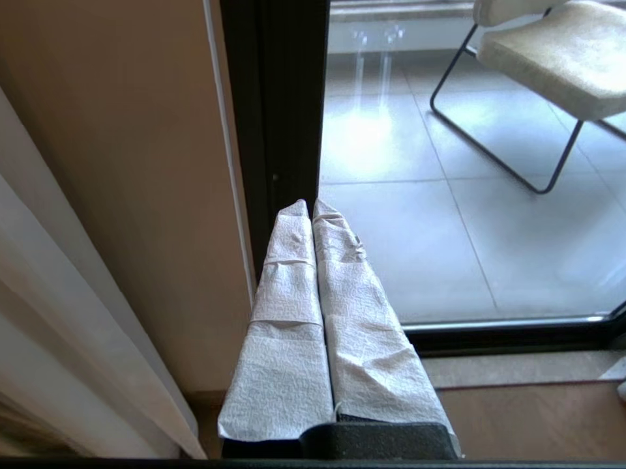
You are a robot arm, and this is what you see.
* **sensor-to-point [484, 408] distance (millimeters):** 1143
* **farthest of point [487, 400] and point [547, 75]:** point [547, 75]
* **distance point [487, 400] to point [51, 243] (millimeters):** 1130
